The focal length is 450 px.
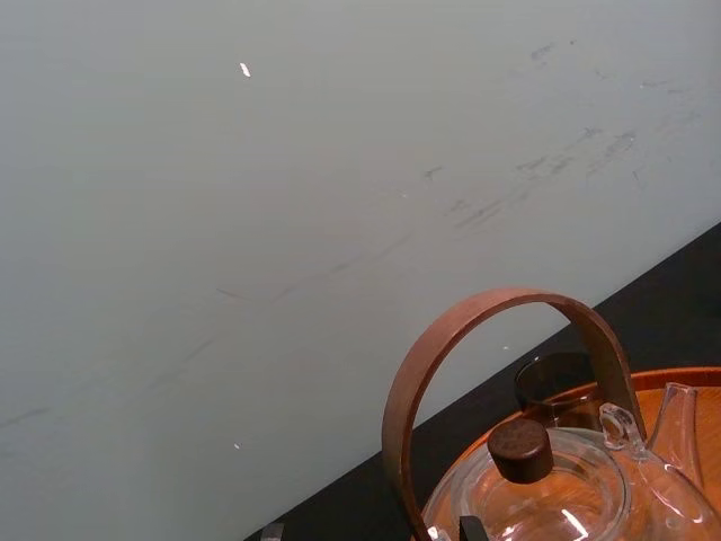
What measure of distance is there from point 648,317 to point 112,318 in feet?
1.560

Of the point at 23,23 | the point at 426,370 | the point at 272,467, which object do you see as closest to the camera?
the point at 426,370

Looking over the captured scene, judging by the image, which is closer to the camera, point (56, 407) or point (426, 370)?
point (426, 370)

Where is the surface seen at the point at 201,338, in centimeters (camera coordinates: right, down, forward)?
(-13.1, 5.5, 35.8)

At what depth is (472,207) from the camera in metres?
0.416

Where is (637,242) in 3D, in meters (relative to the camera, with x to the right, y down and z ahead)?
(0.303, -0.031, 0.493)

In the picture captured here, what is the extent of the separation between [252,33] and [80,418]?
0.320 m

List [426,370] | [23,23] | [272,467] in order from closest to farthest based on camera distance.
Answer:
[426,370], [23,23], [272,467]

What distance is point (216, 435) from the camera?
0.377 m

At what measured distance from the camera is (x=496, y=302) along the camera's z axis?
213 mm

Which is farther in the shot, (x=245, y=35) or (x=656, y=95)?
(x=656, y=95)

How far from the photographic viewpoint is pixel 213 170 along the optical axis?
0.337m

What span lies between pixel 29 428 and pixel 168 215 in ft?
0.621

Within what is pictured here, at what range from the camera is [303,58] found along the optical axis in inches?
13.48

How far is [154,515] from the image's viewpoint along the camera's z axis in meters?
0.369

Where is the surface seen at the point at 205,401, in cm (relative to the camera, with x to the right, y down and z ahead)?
(-13.1, 10.9, 36.9)

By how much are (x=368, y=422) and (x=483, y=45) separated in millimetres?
356

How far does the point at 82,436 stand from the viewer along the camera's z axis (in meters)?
0.342

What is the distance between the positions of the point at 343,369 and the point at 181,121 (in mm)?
241

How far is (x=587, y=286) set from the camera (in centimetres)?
48.0

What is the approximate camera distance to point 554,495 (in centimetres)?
17.6

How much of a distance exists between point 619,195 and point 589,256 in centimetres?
7.2

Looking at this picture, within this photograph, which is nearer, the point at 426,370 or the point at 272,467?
the point at 426,370
